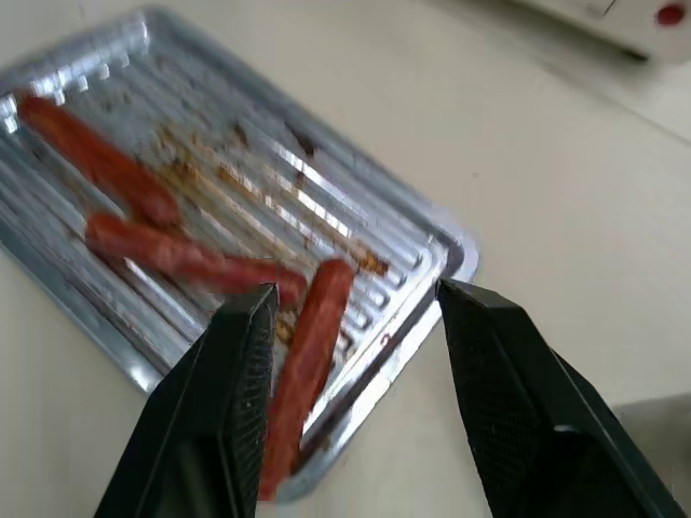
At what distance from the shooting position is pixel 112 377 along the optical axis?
16.9 cm

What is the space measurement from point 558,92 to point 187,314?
0.830ft

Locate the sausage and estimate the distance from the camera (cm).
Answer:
(308, 362), 17.0 cm

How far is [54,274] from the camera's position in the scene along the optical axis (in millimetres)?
172

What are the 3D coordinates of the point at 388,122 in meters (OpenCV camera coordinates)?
(0.028, -0.076, 0.235)

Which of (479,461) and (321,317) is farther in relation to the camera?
(321,317)

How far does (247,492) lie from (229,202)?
154 millimetres

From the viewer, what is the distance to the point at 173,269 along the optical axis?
176mm

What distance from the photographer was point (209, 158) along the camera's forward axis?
0.21 m

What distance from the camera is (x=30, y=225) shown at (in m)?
0.18

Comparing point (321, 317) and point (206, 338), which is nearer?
point (206, 338)

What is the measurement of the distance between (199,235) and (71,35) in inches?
5.96

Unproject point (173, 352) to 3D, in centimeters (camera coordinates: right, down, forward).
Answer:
(-6.6, 3.8, 17.2)

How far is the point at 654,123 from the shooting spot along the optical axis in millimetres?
260

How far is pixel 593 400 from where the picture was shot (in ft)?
0.20

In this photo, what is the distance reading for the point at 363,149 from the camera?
22.5 centimetres

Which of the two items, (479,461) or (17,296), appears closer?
(479,461)

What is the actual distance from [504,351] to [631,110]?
274mm
